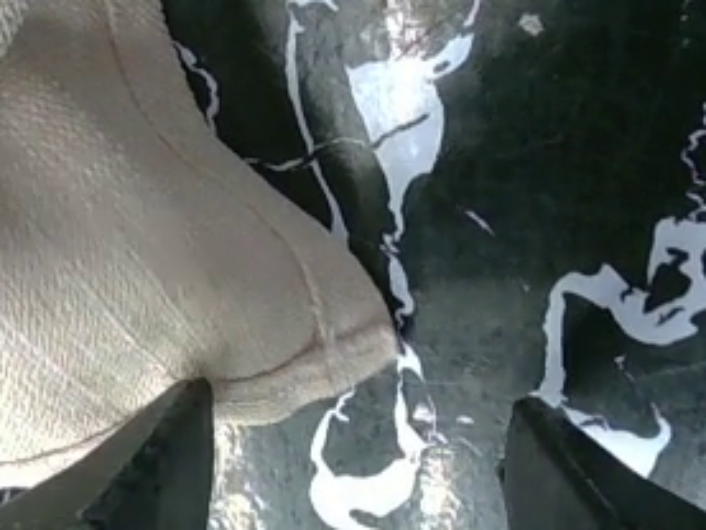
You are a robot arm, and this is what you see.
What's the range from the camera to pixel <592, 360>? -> It's roughly 14.5 centimeters from the lens.
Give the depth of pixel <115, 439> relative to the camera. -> Around 12.0 centimeters.
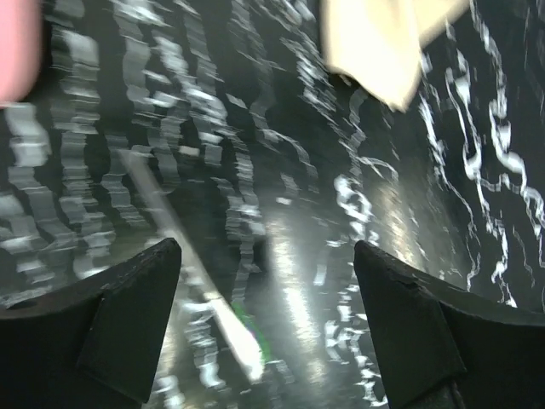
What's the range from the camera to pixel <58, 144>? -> It's roughly 25.9 centimeters from the lens.
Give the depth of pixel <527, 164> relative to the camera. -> Around 32.3 centimeters.
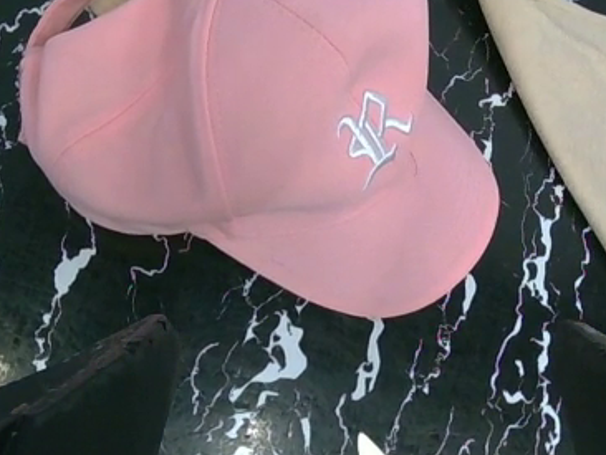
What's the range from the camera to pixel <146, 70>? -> It's roughly 31.3 centimeters from the lens.
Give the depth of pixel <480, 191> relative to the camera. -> Around 38.8 centimeters.
